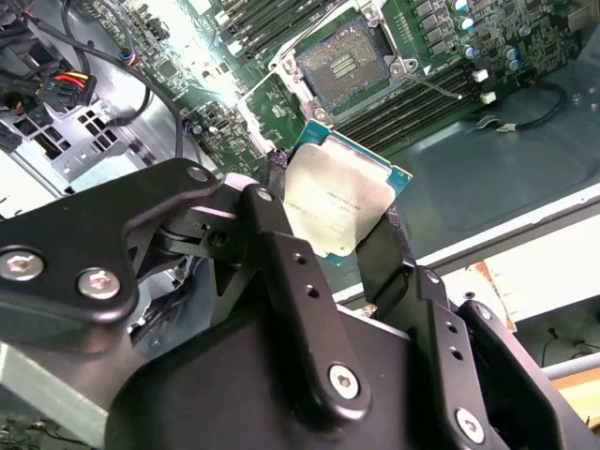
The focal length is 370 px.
**Question:** i need the depth for pixel column 455, row 57
**Answer:** ~288 mm

**Question:** i need the depth for pixel column 111, row 127
**Answer:** ~336 mm

**Question:** Pixel column 305, row 256: more than 40 mm from the lens or not? Reply YES or NO.
**Answer:** YES

**Question:** What distance separates pixel column 109, row 35 from pixel column 377, row 375?
**Answer:** ~326 mm

**Question:** I'm checking: pixel column 377, row 375 further than 49 mm from the camera? Reply YES or NO.
**Answer:** YES

**Question:** Between pixel column 109, row 35 and pixel column 242, row 339, which is further from where the shot was taken?
**Answer:** Pixel column 109, row 35

**Question:** Guess how far pixel column 333, row 80 is from the lens.
**Answer:** ~299 mm

